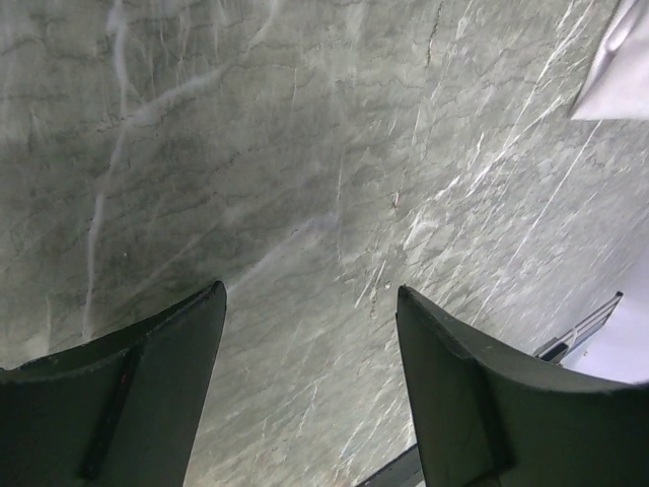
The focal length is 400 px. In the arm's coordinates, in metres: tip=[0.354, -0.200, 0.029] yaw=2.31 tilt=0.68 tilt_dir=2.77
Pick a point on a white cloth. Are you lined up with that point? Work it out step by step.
White cloth: pixel (614, 91)
Where the gripper would land if it went straight down: (279, 265)
Error right in the picture ≈ 0.257 m
Error up in the picture ≈ 0.039 m
Picture right, in the arm's axes = (cos(yaw), sin(yaw)) = (cos(2.31), sin(2.31)) = (-0.674, 0.739)
Picture up, in the arm's axes = (-sin(yaw), cos(yaw)) = (-0.739, -0.674)
Move = error right · picture right + error up · picture up = 0.257 · (-0.674, 0.739) + 0.039 · (-0.739, -0.674) = (-0.202, 0.164) m
New position = tip + move = (0.354, -0.200) + (-0.202, 0.164) = (0.152, -0.036) m
Length of the move = √((-0.202)² + 0.164²) = 0.260 m
Lined up (within 0.02 m)? 0.260 ≥ 0.02, so no
